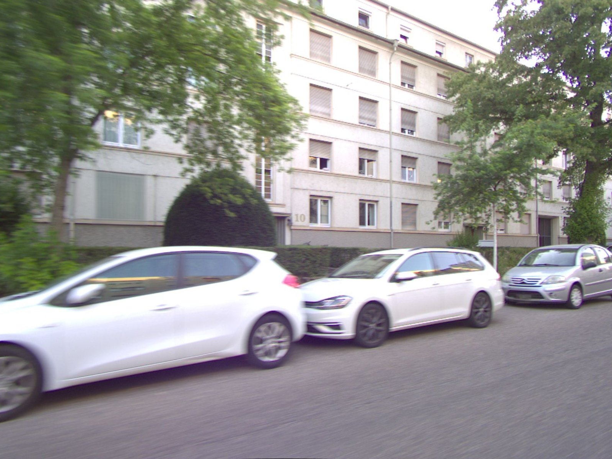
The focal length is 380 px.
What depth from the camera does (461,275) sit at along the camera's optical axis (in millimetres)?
6867

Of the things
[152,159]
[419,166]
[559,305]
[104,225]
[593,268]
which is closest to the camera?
[559,305]

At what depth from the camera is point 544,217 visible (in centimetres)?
3647

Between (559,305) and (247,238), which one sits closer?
(559,305)

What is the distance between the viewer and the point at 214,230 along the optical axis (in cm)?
1151

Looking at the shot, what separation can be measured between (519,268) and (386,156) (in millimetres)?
15317

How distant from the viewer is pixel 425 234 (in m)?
26.0

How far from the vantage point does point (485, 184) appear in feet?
52.6

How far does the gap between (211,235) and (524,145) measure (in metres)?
12.2

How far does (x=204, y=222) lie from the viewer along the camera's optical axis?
37.9 ft

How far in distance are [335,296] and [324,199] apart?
1690 centimetres

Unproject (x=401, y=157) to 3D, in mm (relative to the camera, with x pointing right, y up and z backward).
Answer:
(6246, 4544, -25189)

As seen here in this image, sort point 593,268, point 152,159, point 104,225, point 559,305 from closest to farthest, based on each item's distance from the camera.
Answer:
point 559,305 → point 593,268 → point 104,225 → point 152,159

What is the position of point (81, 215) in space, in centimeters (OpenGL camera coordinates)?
(-908, 56, -1478)

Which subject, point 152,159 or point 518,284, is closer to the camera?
point 518,284

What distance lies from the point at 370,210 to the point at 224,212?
46.5 feet

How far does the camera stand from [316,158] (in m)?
21.5

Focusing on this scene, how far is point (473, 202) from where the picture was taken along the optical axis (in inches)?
612

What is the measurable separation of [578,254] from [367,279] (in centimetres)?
722

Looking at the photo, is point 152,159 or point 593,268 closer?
point 593,268

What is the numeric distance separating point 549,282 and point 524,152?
24.9 feet

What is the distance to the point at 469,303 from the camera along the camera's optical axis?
276 inches

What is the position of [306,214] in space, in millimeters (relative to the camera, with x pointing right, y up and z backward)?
(36, 794, -20778)
